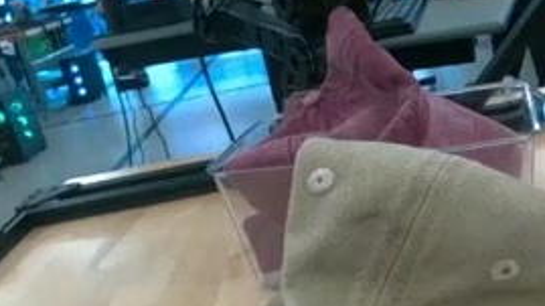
* **sensor-to-spot at (448, 120) distance:** 467 mm
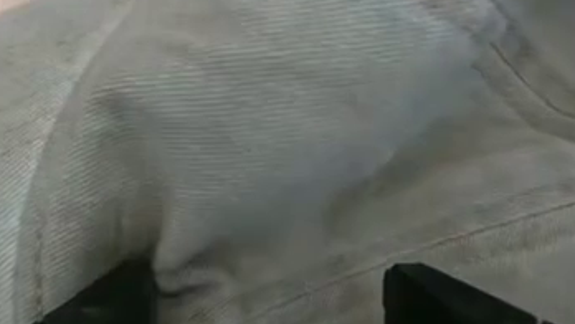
* **sensor-to-spot at (38, 189) distance:** 95 mm
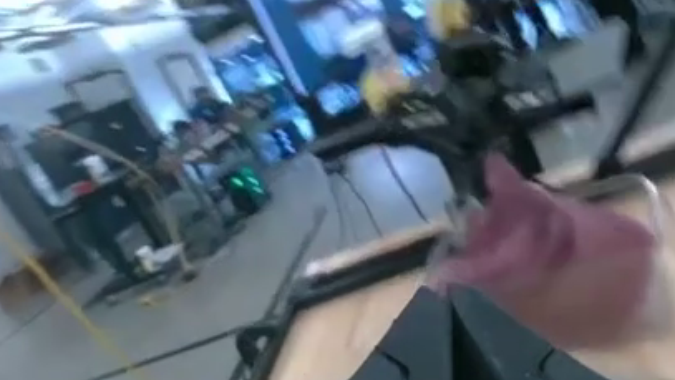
* **sensor-to-spot at (133, 70) distance:** 5206 mm
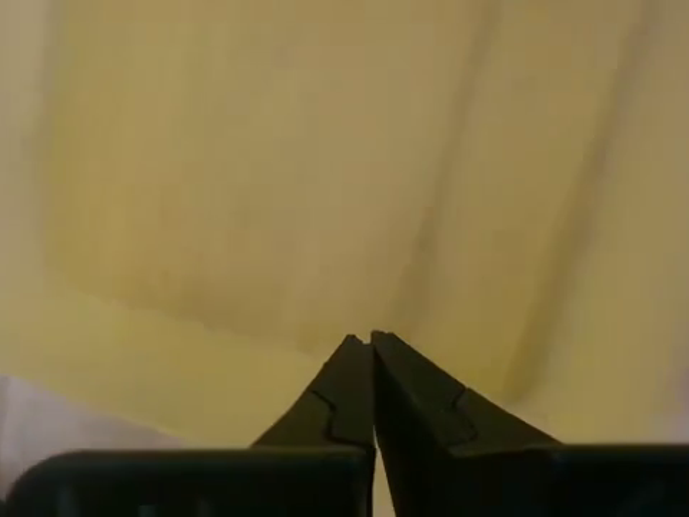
* **sensor-to-spot at (501, 168) distance:** 166 mm
